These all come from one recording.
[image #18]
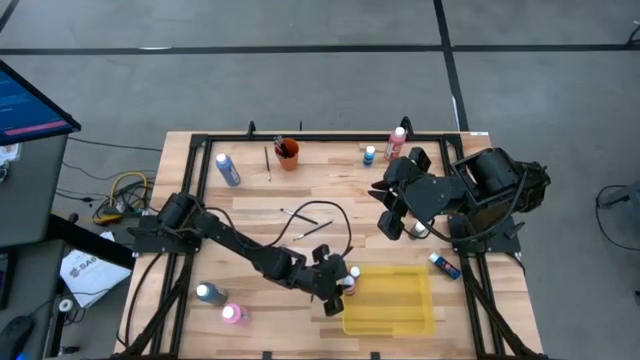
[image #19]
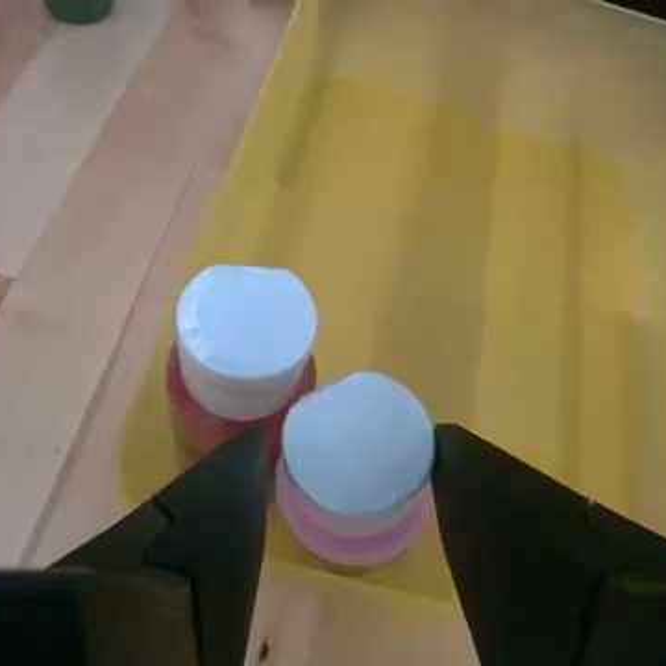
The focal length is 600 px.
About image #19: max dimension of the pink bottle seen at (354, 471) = 0.04 m
